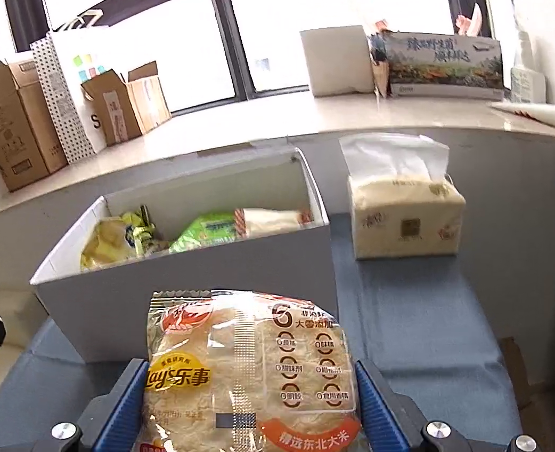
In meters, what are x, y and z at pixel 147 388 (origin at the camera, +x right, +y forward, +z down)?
(-0.043, 0.094, 0.054)

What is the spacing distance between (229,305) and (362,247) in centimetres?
29.0

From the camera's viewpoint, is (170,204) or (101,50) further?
(101,50)

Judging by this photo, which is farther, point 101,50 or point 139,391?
point 101,50

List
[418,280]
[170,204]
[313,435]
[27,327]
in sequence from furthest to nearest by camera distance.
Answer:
1. [27,327]
2. [170,204]
3. [418,280]
4. [313,435]

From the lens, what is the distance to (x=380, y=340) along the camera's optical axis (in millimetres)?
279

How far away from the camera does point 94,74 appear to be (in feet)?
2.646

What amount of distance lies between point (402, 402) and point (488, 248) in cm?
53.1

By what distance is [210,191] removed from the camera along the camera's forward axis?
0.434 meters

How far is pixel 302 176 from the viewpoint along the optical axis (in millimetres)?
425

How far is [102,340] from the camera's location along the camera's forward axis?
28.6 centimetres

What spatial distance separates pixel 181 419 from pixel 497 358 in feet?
0.914

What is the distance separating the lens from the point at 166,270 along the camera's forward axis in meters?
0.249

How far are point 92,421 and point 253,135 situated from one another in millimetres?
481

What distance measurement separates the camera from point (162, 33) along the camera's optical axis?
907mm

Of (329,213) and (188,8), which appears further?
(188,8)

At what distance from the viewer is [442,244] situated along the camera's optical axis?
36.2 cm

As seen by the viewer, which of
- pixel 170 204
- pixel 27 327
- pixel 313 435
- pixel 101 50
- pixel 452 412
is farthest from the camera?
pixel 101 50

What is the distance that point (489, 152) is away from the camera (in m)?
0.419

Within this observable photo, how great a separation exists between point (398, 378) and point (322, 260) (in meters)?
0.119

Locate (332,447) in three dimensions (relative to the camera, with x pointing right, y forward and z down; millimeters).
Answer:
(18, 81, 65)

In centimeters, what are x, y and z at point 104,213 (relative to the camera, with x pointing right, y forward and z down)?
(-24.6, 42.4, -2.5)

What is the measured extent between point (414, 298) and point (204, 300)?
267mm
